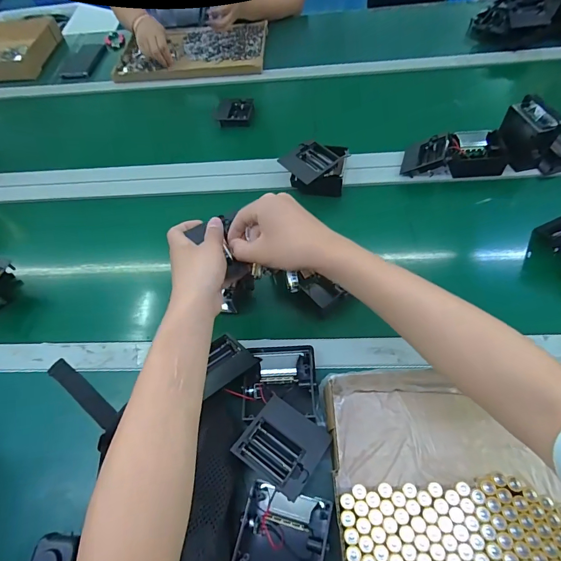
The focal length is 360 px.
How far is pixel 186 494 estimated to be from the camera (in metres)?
0.32

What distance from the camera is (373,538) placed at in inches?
13.43

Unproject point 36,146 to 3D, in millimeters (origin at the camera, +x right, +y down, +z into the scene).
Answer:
(-855, -470, 1272)

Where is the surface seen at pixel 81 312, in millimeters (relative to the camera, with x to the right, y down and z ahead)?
(-417, 67, 759)

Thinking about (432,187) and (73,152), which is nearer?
(432,187)

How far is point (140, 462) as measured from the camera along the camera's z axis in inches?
11.65

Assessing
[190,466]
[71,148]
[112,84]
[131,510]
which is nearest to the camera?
[131,510]

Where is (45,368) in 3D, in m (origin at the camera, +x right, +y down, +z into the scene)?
(-0.331, 0.123, 0.509)

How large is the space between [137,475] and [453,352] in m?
0.29

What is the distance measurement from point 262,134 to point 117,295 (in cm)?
73.1

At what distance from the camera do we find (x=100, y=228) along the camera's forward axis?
103.3cm

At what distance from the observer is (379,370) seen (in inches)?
16.50

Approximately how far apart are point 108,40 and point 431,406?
1332 millimetres

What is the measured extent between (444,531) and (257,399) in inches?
9.19

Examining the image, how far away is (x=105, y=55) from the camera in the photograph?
3.488 ft

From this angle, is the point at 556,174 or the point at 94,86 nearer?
the point at 556,174

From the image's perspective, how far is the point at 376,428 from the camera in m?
0.44

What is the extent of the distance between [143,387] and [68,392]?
229 mm

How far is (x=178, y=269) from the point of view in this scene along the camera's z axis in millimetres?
397

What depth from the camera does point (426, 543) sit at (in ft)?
1.10

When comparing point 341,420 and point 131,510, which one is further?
point 341,420

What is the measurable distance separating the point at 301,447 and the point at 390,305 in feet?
0.59

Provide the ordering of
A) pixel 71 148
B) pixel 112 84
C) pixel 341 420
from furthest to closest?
1. pixel 71 148
2. pixel 112 84
3. pixel 341 420
